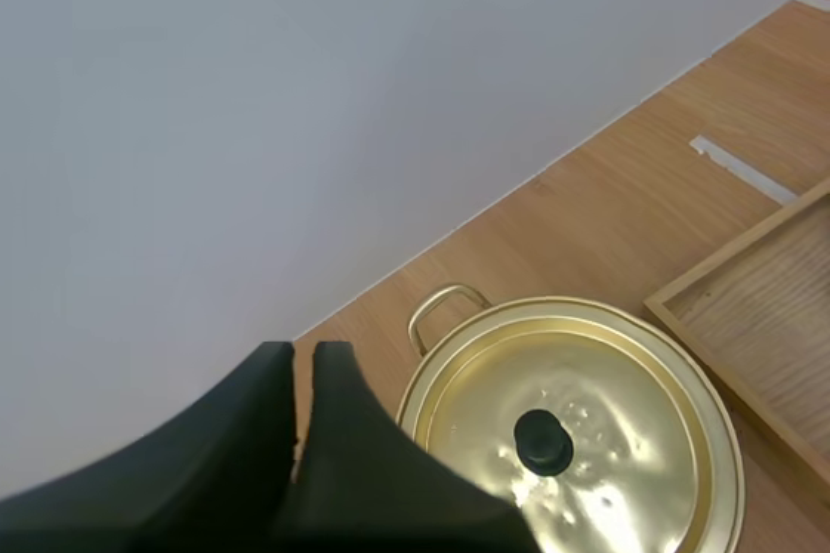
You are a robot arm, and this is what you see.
Could you estimate how far the small black knob located at <542, 441> is from the camera (millimeters)? Answer: Approximately 273 mm.
The small black knob located at <542, 441> — how wide is it in reality (millimeters)? Answer: Approximately 26 mm.
depth of the lid located at <555, 401>
Answer in millimeters. Answer: Approximately 305 mm.
